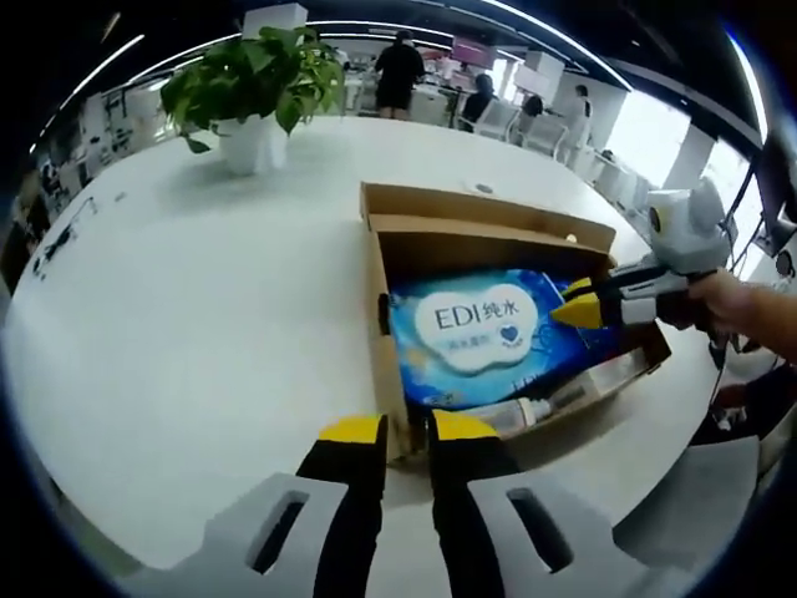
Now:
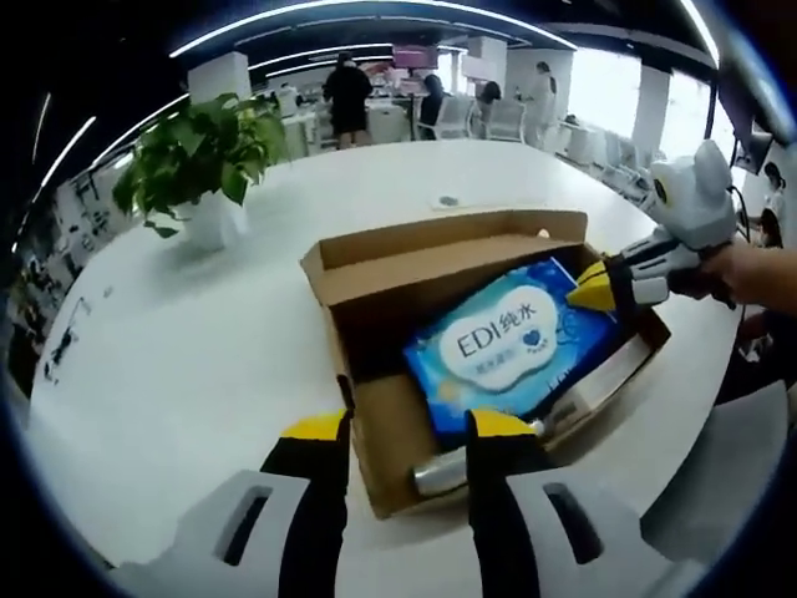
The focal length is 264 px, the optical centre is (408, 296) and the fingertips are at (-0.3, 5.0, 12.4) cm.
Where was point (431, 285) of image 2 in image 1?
[456, 246]
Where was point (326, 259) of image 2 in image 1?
[371, 204]
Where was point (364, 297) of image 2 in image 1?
[411, 233]
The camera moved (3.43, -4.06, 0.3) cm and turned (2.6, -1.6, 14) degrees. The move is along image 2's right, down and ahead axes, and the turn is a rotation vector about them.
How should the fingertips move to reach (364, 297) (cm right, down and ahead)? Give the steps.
In image 1: (411, 233)
Lens distortion: small
Corrected for the turn = (411, 233) rotated by (-2.6, 1.6, -14) degrees = (405, 246)
Shift in y = 246 - 297 = -51 px
Pixels from centre = 246 - 296 = -50 px
Depth = (focal length · move down - pixels from centre · move ahead) / shift = (264 · (-4.06) - (-50) · 0.3) / (-51) = (-1071.84 - (-15)) / (-51) = -1056.84 / (-51) = 20.7 cm
Right of the camera = (x - centre x) · depth / focal length = (364 - 408) · 20.7 / 264 = -3.4 cm
Down from the camera = (y - centre y) · depth / focal length = (297 - 296) · 20.7 / 264 = 0.1 cm
From the fingertips = (right, down, depth) - fingertips = (-3.4, 0.1, 20.7) - (-0.3, 5.0, 12.4) = (-3.1, -4.9, 8.3) cm
Between the fingers? no
